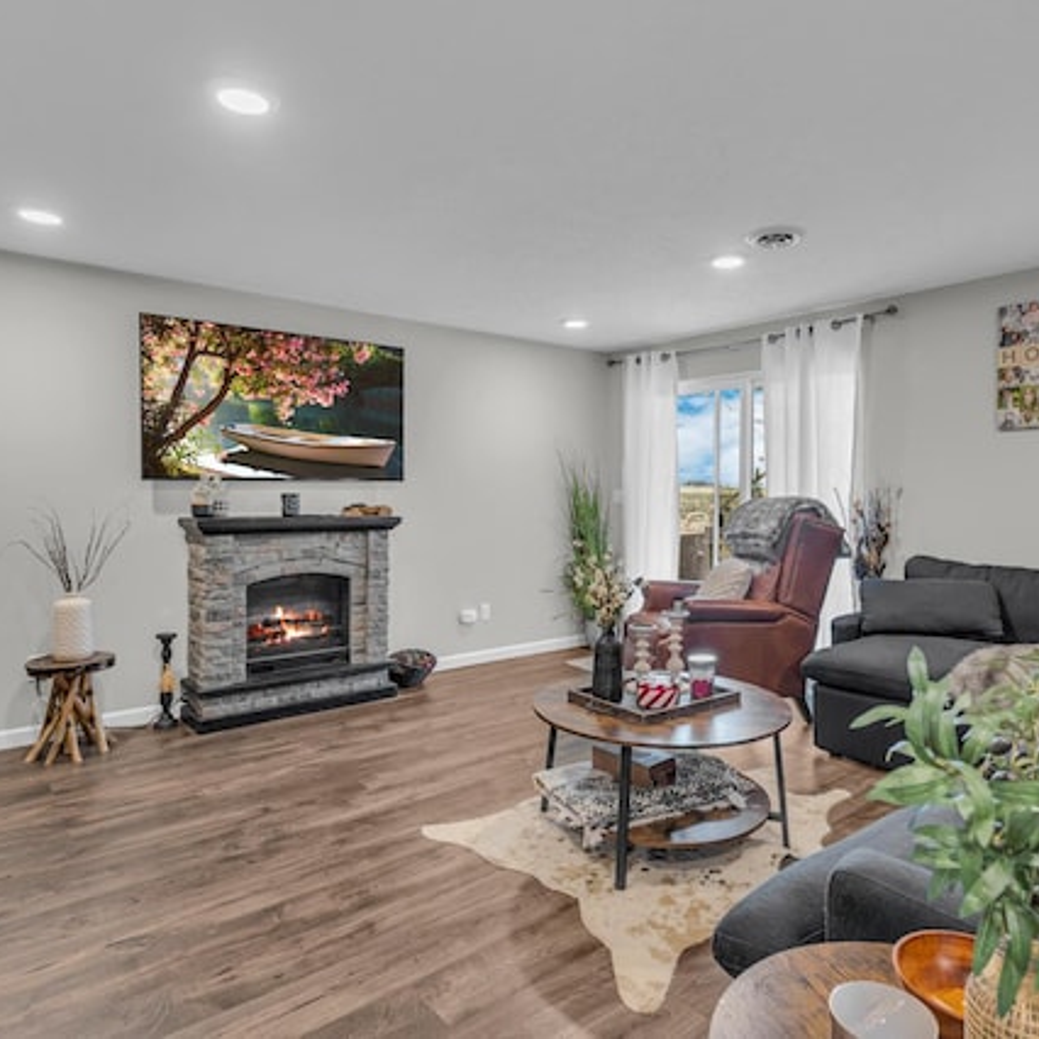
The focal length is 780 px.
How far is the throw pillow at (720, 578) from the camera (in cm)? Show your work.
Edges: (692, 598), (754, 566)
Real size ~ 42.8 cm
Size in pixels = sqrt((754 - 692)**2 + (598 - 566)**2) = 70 px
Depth = focal length * real size / size in pixels = 780 * 42.8 / 70 = 476.9 cm
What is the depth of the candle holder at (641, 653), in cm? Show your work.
Edges: (638, 622), (636, 678)
Real size ~ 21.9 cm
Size in pixels = sqrt((638 - 636)**2 + (678 - 622)**2) = 56 px
Depth = focal length * real size / size in pixels = 780 * 21.9 / 56 = 305.0 cm
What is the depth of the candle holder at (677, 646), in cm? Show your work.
Edges: (677, 601), (675, 680)
Real size ~ 31.2 cm
Size in pixels = sqrt((677 - 675)**2 + (680 - 601)**2) = 79 px
Depth = focal length * real size / size in pixels = 780 * 31.2 / 79 = 308.1 cm
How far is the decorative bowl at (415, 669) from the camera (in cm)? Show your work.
Edges: (388, 667), (435, 667)
Real size ~ 31.1 cm
Size in pixels = 435 - 388 = 47 px
Depth = focal length * real size / size in pixels = 780 * 31.1 / 47 = 516.1 cm
